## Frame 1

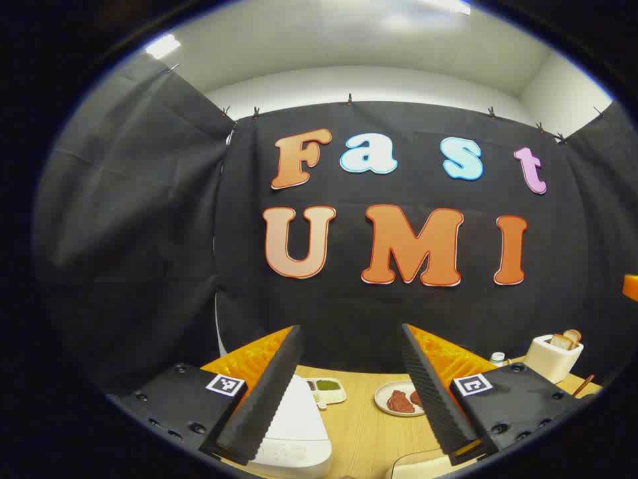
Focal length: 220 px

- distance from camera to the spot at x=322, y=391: 484mm
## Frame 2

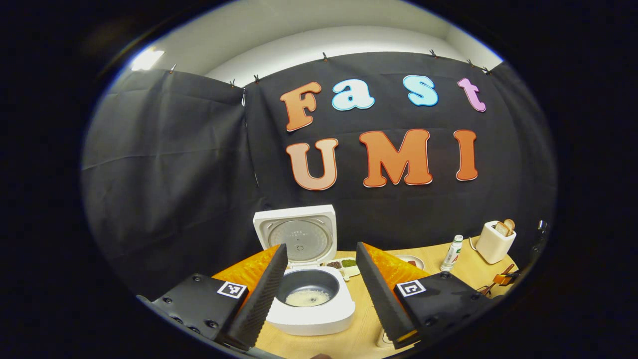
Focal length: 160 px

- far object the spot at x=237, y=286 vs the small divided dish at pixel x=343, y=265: The small divided dish at pixel x=343, y=265
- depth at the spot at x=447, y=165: 632mm
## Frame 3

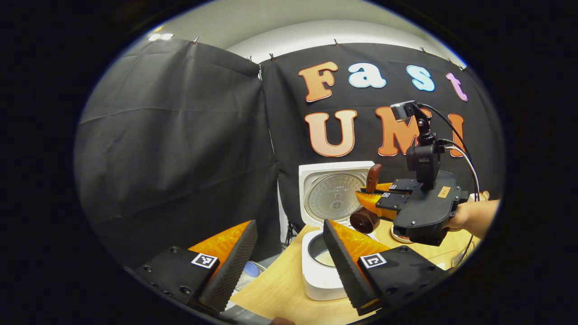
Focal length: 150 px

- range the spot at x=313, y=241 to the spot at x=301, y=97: 985mm
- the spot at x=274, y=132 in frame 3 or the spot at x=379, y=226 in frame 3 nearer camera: The spot at x=379, y=226 in frame 3
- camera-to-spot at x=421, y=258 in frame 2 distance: 582mm
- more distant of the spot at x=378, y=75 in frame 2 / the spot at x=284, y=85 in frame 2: The spot at x=284, y=85 in frame 2
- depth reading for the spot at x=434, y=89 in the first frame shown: 845mm
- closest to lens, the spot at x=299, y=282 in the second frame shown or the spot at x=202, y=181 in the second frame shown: The spot at x=299, y=282 in the second frame shown
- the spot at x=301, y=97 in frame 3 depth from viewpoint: 934mm
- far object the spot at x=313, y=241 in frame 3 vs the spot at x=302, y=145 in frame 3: The spot at x=302, y=145 in frame 3
